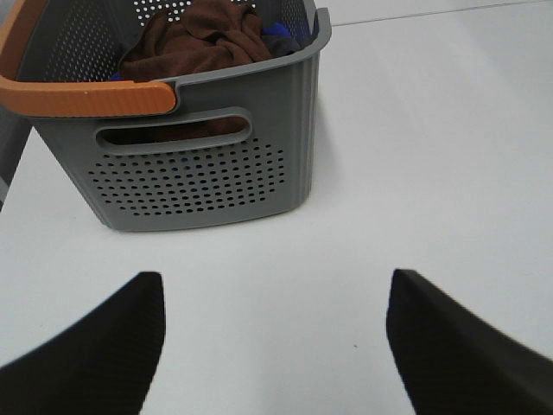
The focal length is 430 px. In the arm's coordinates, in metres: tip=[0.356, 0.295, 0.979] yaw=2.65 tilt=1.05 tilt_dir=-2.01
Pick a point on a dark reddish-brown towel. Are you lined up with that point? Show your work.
Dark reddish-brown towel: at (200, 41)
Spot straight below the gripper: below the picture
Gap right in the picture ≈ -0.095 m
Gap up in the picture ≈ 0.393 m
Picture right, in the arm's axes = (cos(yaw), sin(yaw)) = (cos(2.65), sin(2.65)) = (-0.882, 0.472)
Picture up, in the arm's axes = (-sin(yaw), cos(yaw)) = (-0.472, -0.882)
Move = gap right · picture right + gap up · picture up = -0.095 · (-0.882, 0.472) + 0.393 · (-0.472, -0.882) = (-0.102, -0.391) m
Target = tip + move = (0.356, 0.295) + (-0.102, -0.391) = (0.254, -0.096) m
Distance to move = √((-0.102)² + (-0.391)²) = 0.404 m
Lined up (within 0.02 m)? 0.404 ≥ 0.02, so no
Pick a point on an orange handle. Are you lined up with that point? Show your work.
Orange handle: at (83, 95)
Spot straight below the gripper: below the picture
Gap right in the picture ≈ -0.137 m
Gap up in the picture ≈ 0.186 m
Picture right, in the arm's axes = (cos(yaw), sin(yaw)) = (cos(2.65), sin(2.65)) = (-0.882, 0.472)
Picture up, in the arm's axes = (-sin(yaw), cos(yaw)) = (-0.472, -0.882)
Move = gap right · picture right + gap up · picture up = -0.137 · (-0.882, 0.472) + 0.186 · (-0.472, -0.882) = (0.033, -0.229) m
Target = tip + move = (0.356, 0.295) + (0.033, -0.229) = (0.389, 0.066) m
Distance to move = √(0.033² + (-0.229)²) = 0.231 m
Lined up (within 0.02 m)? 0.231 ≥ 0.02, so no
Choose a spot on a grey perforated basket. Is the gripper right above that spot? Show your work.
Grey perforated basket: at (199, 178)
Spot straight below the gripper: below the picture
Gap right in the picture ≈ -0.078 m
Gap up in the picture ≈ 0.198 m
Picture right, in the arm's axes = (cos(yaw), sin(yaw)) = (cos(2.65), sin(2.65)) = (-0.882, 0.472)
Picture up, in the arm's axes = (-sin(yaw), cos(yaw)) = (-0.472, -0.882)
Move = gap right · picture right + gap up · picture up = -0.078 · (-0.882, 0.472) + 0.198 · (-0.472, -0.882) = (-0.025, -0.211) m
Target = tip + move = (0.356, 0.295) + (-0.025, -0.211) = (0.331, 0.084) m
Distance to move = √((-0.025)² + (-0.211)²) = 0.212 m
Lined up (within 0.02 m)? 0.212 ≥ 0.02, so no
